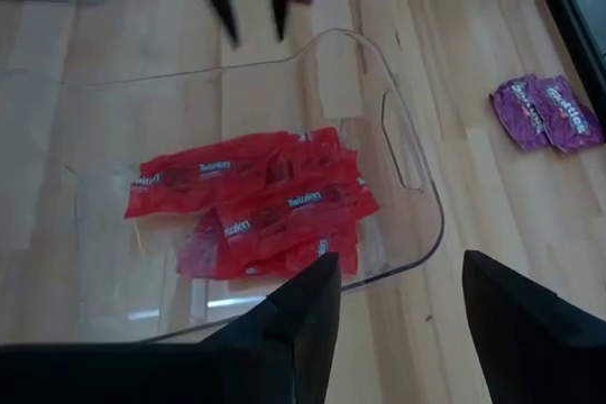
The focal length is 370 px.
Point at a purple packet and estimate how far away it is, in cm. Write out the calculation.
Pixel: (511, 99)
Edge pixels: (498, 118), (538, 111)
Span in the image = sqrt((538 - 498)^2 + (118 - 111)^2) = 41 px
Real span: about 4.2 cm
Distance from the camera = focal length * real span / span in the image = 370 * 4.2 / 41 = 37.9 cm
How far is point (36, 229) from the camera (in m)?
0.274
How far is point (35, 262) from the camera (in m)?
0.265
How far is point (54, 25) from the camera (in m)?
0.346
